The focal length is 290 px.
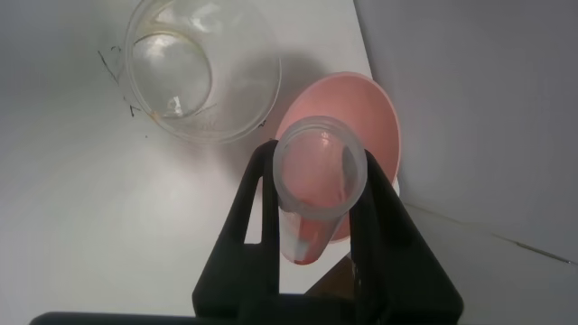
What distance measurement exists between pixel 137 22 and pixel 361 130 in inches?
8.65

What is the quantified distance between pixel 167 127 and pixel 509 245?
39.4 cm

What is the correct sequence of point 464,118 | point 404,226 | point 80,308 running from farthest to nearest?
point 464,118
point 80,308
point 404,226

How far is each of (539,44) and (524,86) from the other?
0.112ft

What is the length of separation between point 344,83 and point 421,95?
11.8 centimetres

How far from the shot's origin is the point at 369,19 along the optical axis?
313mm

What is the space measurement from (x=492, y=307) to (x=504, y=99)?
0.345 meters

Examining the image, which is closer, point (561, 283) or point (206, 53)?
point (206, 53)

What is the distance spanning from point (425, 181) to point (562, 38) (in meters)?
0.217

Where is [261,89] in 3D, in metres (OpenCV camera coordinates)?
(-0.024, -0.071, 0.277)

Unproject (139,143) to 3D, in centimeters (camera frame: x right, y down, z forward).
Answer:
(-11.6, -1.8, 22.9)

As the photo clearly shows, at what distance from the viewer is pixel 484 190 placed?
327 millimetres

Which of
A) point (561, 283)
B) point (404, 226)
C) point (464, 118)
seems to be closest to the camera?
point (404, 226)

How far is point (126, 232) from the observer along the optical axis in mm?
237

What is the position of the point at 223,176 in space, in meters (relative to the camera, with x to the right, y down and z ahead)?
(-0.059, 0.010, 0.274)

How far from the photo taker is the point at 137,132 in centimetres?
22.7

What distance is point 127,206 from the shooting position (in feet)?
0.768

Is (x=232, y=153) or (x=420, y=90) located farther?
(x=420, y=90)

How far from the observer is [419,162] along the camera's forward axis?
37.9cm

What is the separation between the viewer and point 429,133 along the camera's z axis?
339 millimetres

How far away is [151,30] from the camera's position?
218 mm

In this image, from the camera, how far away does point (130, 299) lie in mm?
250

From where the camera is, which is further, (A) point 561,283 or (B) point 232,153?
(A) point 561,283
